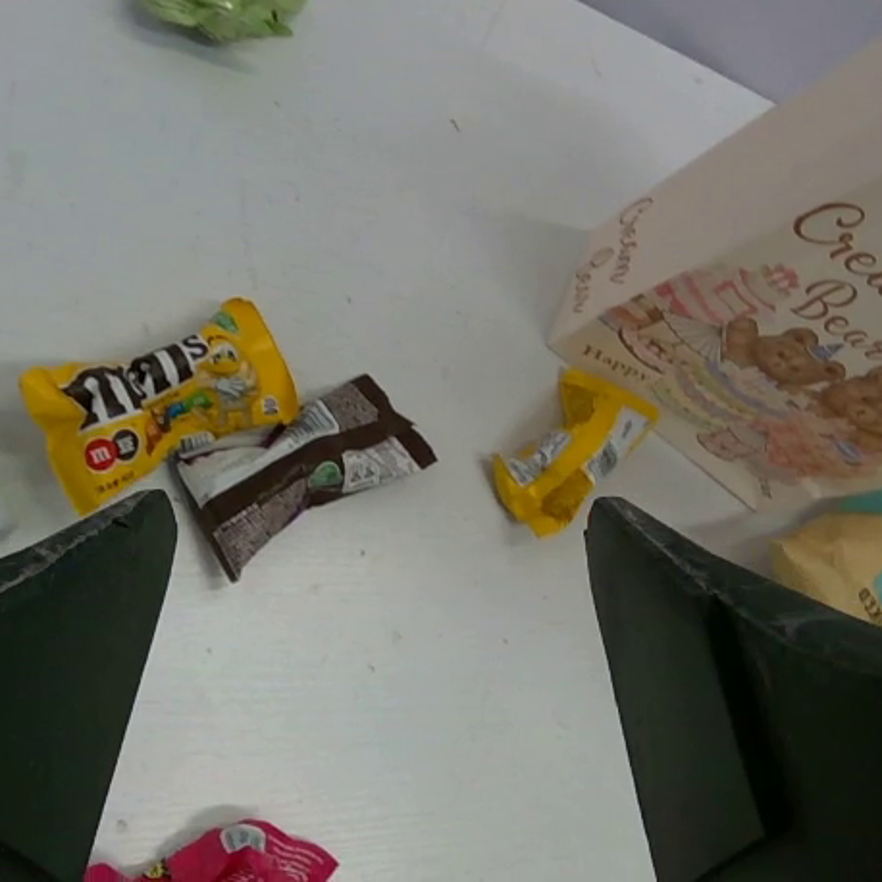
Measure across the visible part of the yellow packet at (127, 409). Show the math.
Physical size ≈ 11.1 cm
Opposite edges: (47, 445), (274, 344)
Size in the image = √((274 − 47)² + (445 − 344)²) = 248 px
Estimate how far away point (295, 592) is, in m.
0.36
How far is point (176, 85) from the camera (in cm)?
40.1
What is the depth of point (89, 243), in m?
0.35
